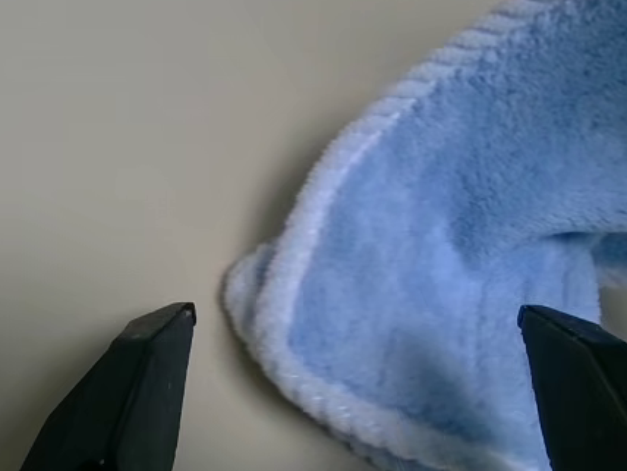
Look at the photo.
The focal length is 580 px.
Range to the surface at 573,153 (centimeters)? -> Approximately 17.3 cm.
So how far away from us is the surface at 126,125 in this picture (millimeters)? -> Depth: 166 mm.
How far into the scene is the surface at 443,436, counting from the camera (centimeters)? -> It's about 15.0 cm away.
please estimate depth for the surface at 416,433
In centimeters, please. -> Maybe 14.7 cm.
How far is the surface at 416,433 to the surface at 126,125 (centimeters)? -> approx 11.6 cm
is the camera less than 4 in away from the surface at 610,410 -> Yes
